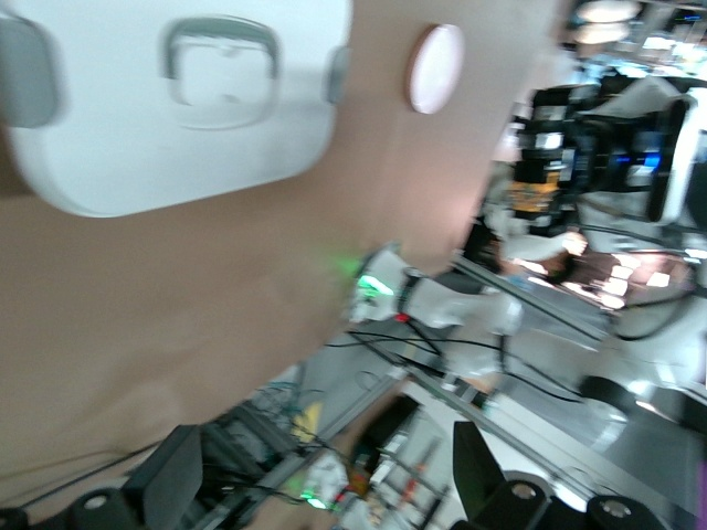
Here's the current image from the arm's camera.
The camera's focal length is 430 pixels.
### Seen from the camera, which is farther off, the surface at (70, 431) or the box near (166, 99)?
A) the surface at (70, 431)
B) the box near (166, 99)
A

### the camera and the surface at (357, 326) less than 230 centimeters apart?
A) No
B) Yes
B

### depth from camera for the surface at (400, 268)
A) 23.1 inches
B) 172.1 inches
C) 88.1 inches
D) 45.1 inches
D

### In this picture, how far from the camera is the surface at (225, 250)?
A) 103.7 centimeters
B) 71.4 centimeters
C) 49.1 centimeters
B

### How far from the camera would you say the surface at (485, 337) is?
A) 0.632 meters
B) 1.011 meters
B

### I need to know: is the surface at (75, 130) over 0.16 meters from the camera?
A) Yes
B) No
A

